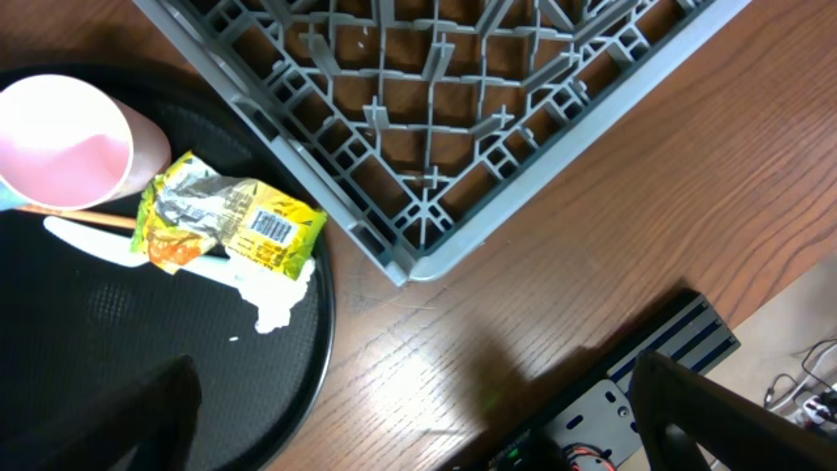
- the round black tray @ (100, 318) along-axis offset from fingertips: 20.5 cm.
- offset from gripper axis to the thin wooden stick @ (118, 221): Left: 23.0 cm; down: 5.6 cm.
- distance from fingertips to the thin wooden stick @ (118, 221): 32.6 cm.
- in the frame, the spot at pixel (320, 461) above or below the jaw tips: Below.
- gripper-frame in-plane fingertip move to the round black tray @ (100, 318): Left: 25.4 cm; down: 13.2 cm.
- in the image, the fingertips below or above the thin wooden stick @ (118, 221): Below.
